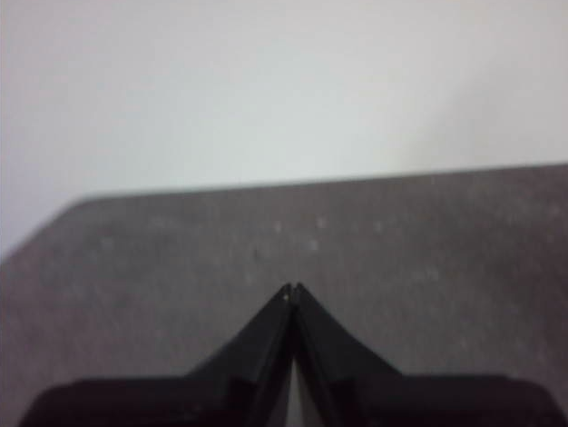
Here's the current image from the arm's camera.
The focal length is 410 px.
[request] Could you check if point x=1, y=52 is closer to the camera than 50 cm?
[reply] No
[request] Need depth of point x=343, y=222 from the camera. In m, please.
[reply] About 0.610 m
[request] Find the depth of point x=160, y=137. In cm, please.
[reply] About 74.8 cm
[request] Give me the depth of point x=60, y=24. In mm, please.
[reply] About 674 mm
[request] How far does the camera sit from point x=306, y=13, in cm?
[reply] About 68.0 cm
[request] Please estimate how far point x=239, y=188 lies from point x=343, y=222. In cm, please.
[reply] About 25.3 cm
